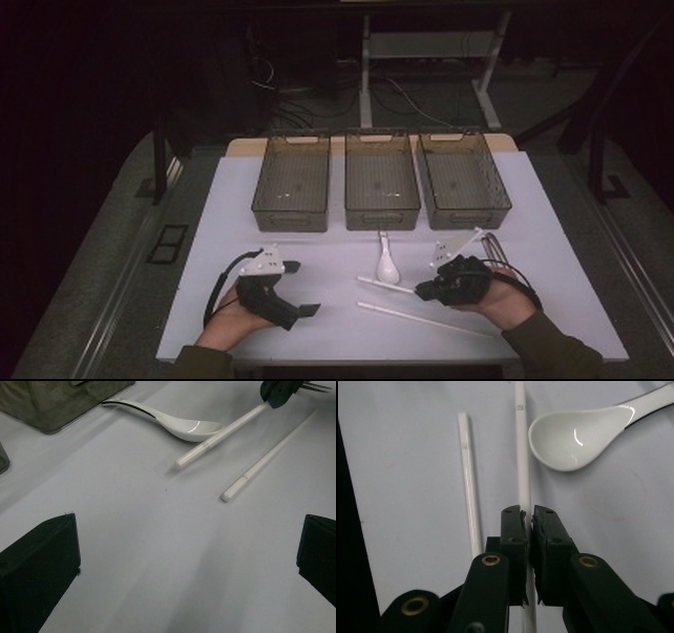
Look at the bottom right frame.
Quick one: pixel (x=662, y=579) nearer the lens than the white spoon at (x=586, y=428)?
yes
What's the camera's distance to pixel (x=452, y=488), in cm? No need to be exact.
16
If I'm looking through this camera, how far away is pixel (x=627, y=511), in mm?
144
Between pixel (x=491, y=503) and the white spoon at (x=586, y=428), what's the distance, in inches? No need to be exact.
3
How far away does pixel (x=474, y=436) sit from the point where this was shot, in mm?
171
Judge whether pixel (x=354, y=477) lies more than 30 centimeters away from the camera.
no
